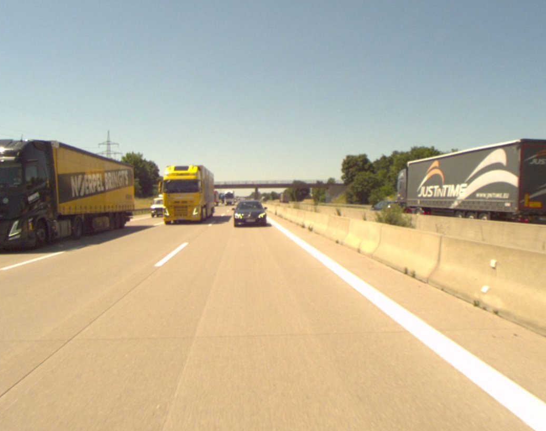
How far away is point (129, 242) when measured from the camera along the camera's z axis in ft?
61.5

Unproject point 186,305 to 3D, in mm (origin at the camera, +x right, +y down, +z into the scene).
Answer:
(-1408, 1418, 7437)

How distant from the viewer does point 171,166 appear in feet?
109

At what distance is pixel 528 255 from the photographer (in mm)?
9657

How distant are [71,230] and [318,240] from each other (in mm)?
9990

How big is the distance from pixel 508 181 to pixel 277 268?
580 inches

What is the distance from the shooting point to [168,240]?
19.1 m

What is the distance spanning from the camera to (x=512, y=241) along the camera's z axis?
10.3 meters

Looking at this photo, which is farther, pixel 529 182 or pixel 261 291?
pixel 529 182

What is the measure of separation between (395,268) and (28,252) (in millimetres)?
12461

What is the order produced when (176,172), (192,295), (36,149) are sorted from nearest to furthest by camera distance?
(192,295)
(36,149)
(176,172)

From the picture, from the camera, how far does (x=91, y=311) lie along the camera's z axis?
23.4 feet

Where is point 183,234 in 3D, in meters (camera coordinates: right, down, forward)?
(-4.47, 0.88, 22.71)

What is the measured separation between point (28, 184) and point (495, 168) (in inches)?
784

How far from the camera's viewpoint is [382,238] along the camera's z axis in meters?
11.7

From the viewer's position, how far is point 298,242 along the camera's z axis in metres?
17.4

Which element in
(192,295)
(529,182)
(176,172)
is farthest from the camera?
(176,172)

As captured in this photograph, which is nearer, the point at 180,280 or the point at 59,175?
the point at 180,280

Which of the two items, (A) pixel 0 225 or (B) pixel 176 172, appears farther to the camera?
(B) pixel 176 172

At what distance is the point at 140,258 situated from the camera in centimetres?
1361

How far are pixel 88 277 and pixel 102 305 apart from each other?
315 cm

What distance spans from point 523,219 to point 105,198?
759 inches

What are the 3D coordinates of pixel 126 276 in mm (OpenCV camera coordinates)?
(-3366, 1354, 10504)
